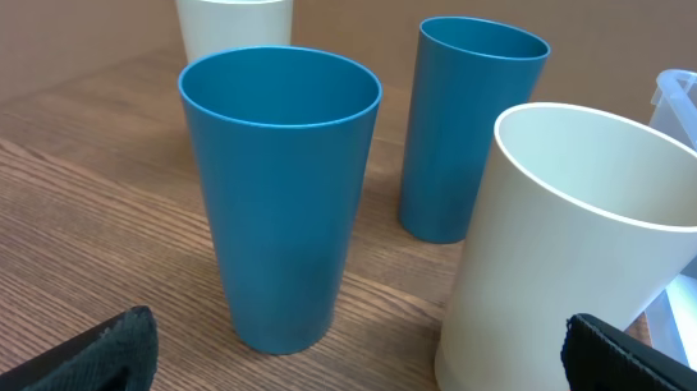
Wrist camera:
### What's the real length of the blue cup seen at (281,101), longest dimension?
0.168 metres

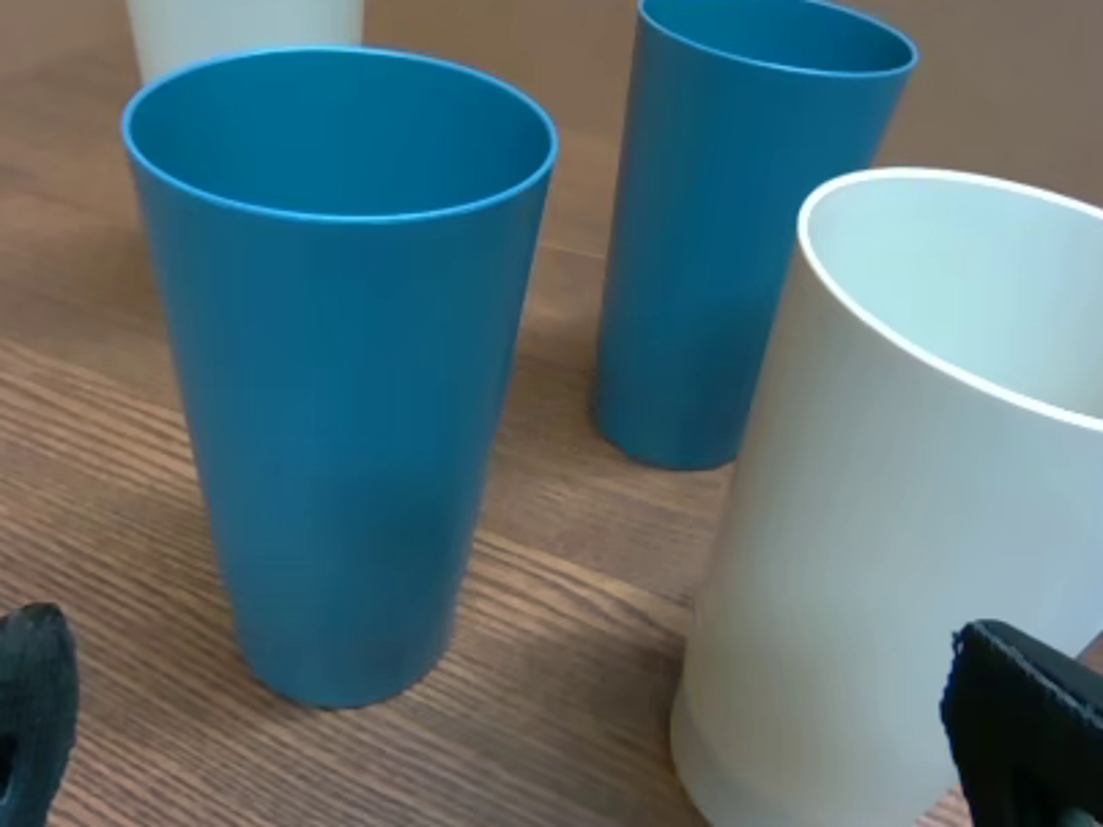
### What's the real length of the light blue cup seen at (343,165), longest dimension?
0.167 metres

